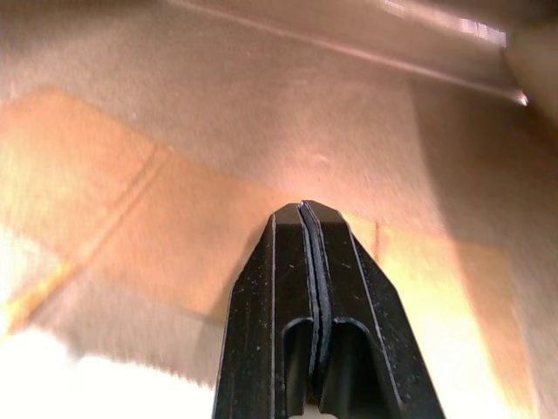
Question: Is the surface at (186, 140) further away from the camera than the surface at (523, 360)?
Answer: Yep.

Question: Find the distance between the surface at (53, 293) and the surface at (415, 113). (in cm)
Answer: Roughly 13.4 cm.

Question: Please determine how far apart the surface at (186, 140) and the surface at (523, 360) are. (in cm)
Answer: Roughly 11.7 cm.

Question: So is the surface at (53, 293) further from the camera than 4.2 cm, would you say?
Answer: Yep.

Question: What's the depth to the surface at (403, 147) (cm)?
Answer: Roughly 12.6 cm.

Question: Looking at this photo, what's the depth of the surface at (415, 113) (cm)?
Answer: Roughly 13.4 cm.

